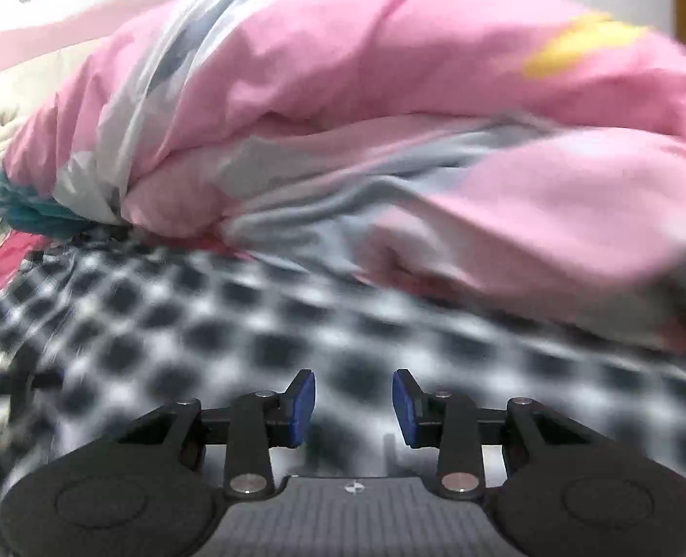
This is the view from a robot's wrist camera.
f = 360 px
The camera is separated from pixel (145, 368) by 23 cm.
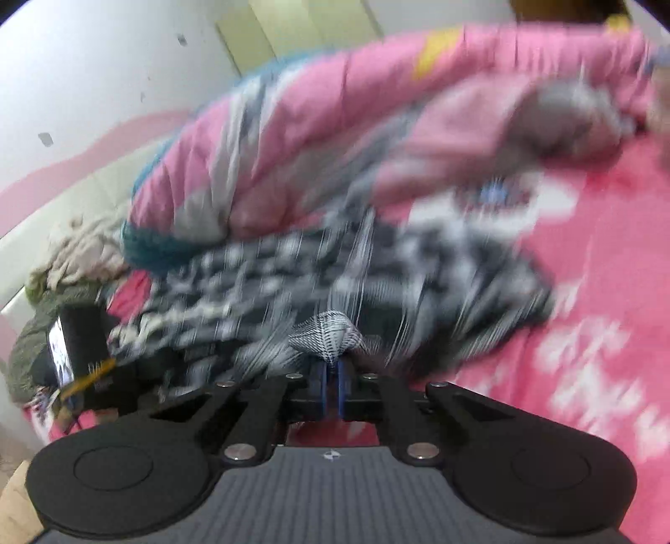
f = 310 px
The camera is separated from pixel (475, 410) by 7 cm.
